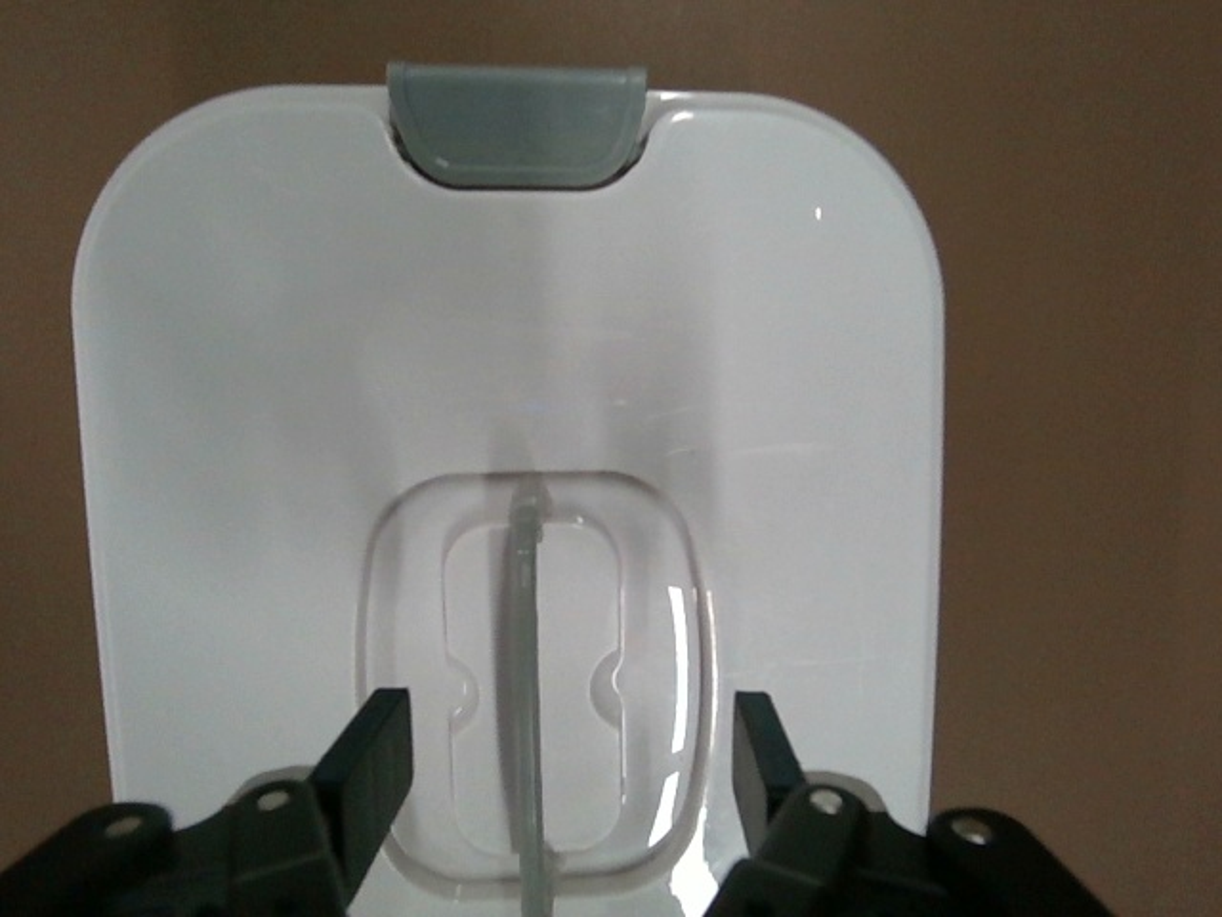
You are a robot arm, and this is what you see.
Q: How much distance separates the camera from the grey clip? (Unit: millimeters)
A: About 185 millimetres.
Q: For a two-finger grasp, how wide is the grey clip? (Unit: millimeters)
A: About 28 millimetres.
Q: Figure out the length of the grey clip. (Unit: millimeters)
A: About 61 millimetres.
